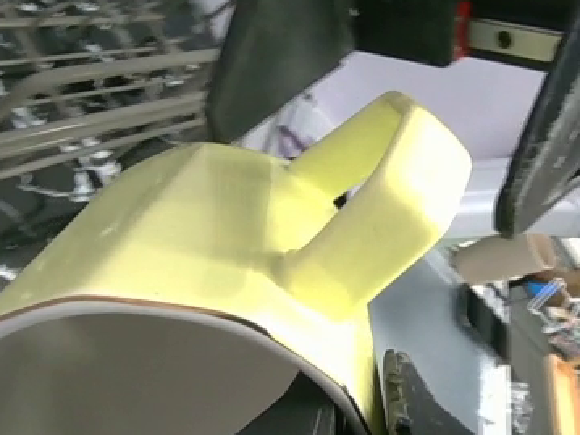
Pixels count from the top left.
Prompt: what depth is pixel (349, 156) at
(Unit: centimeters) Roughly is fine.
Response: 14 cm.

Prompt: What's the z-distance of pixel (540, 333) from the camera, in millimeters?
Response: 3219 mm.

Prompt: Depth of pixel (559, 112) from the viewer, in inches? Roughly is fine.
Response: 5 in.

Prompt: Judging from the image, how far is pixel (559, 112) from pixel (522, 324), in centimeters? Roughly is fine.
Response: 321 cm.

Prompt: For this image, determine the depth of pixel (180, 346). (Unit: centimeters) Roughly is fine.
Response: 15 cm.

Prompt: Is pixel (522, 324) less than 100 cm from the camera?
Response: No.

